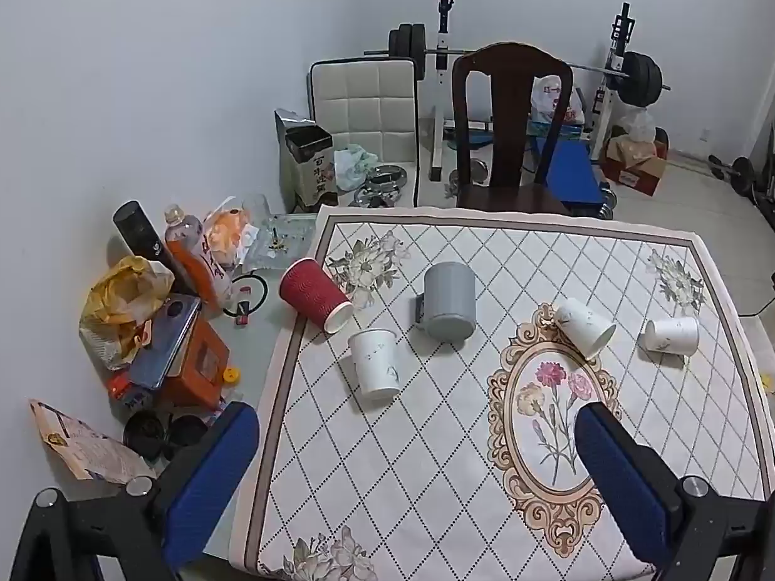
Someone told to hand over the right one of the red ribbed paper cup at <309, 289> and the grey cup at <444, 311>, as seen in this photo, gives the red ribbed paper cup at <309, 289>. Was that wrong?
yes
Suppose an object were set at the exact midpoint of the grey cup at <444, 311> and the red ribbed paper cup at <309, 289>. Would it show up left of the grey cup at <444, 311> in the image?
yes
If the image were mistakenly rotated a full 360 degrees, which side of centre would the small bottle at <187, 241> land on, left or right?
left
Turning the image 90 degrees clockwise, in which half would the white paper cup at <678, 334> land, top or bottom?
bottom
